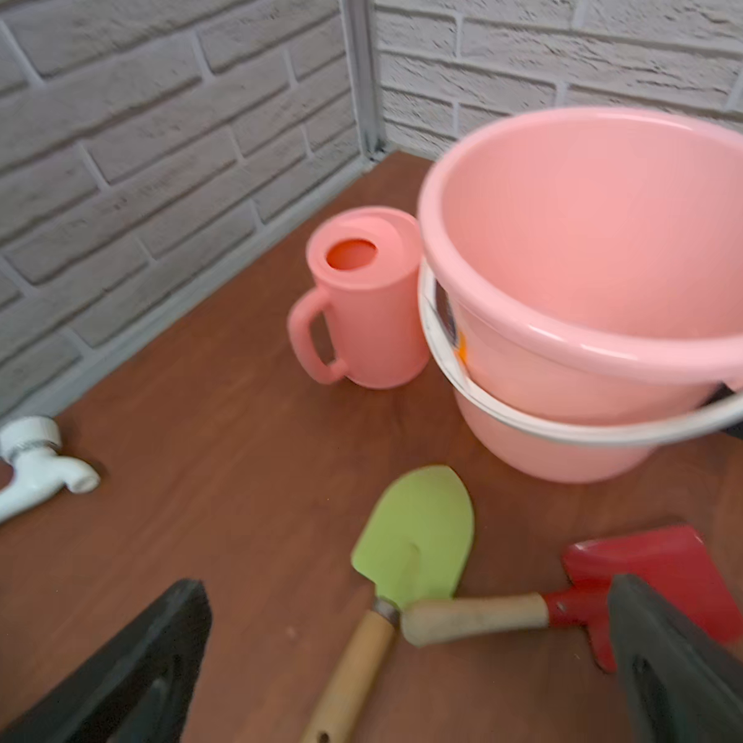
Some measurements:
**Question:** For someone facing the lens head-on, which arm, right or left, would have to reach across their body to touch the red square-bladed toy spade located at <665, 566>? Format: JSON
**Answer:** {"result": "right"}

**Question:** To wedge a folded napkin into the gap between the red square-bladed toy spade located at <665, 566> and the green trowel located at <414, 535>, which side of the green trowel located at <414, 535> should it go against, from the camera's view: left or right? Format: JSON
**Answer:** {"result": "right"}

